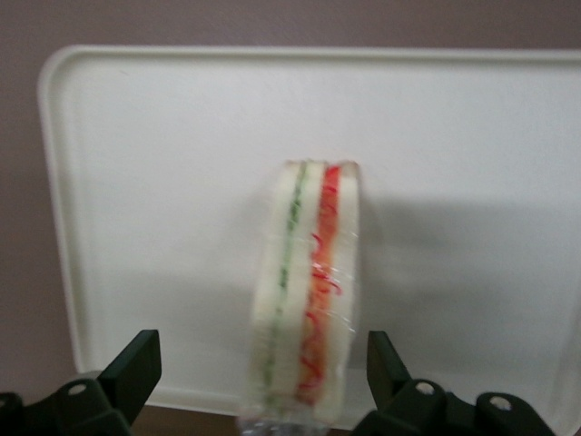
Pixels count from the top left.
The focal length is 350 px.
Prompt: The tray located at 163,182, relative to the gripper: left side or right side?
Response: Left

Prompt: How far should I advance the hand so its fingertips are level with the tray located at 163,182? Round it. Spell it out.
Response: Four inches

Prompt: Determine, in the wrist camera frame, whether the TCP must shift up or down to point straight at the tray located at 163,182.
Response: Up

